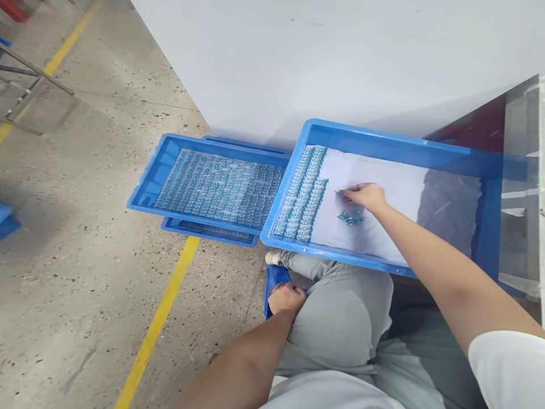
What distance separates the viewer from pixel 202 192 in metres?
0.786

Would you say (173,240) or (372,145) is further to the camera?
(173,240)

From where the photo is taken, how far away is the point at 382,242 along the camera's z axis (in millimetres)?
503

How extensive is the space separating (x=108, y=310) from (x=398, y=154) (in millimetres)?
1621

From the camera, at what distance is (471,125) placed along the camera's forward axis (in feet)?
2.572

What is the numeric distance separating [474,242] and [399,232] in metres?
0.375

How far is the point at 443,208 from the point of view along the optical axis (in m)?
0.515

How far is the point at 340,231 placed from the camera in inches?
19.53

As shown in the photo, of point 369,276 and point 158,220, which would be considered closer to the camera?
point 369,276

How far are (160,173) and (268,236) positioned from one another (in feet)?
2.177

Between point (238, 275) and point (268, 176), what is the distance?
0.713 m

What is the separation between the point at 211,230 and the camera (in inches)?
34.83

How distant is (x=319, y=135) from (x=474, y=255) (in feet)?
2.070

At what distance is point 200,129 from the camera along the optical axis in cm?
112.7

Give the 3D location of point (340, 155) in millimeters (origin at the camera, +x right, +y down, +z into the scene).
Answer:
(204, -194, 531)

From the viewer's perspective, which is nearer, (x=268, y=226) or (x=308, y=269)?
(x=268, y=226)

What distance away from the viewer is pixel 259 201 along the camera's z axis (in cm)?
77.7

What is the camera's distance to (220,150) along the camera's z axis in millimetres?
792

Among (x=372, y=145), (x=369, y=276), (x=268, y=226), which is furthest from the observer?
(x=372, y=145)

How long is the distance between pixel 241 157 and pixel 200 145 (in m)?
0.185

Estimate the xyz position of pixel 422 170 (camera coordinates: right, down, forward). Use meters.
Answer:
(0.448, -0.134, 0.527)

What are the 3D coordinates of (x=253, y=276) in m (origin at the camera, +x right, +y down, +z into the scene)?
(-0.104, 0.512, 0.971)

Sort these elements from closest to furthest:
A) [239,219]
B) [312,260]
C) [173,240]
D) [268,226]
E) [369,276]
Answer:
[268,226] < [369,276] < [312,260] < [239,219] < [173,240]
